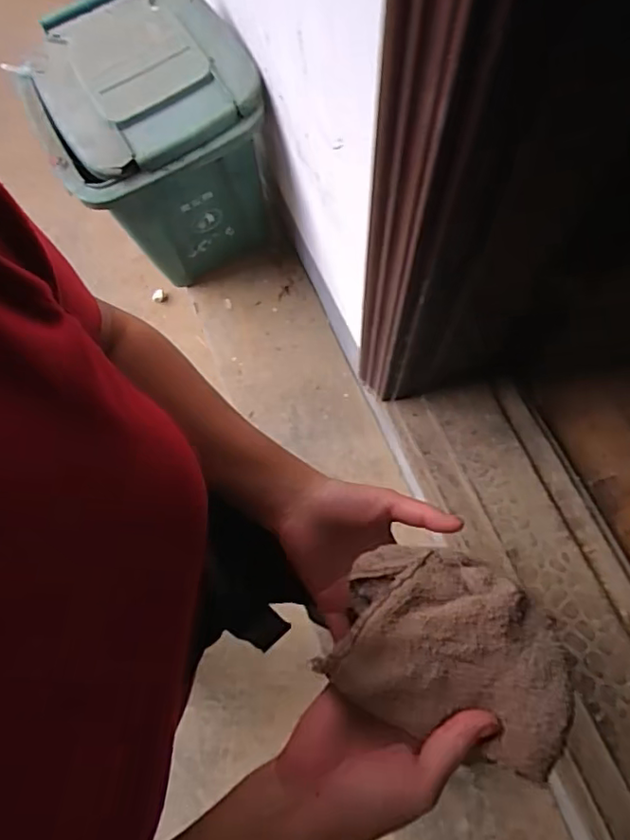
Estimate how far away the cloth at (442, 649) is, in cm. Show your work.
Edges: (313, 661), (556, 764)
Actual size ≈ 16.6 cm
Size in the image = √((556 − 313)² + (764 − 661)²) = 264 px
Focal length ≈ 590 px
Distance = focal length × actual size ÷ size in the image = 590 × 16.6 ÷ 264 = 37.1 cm
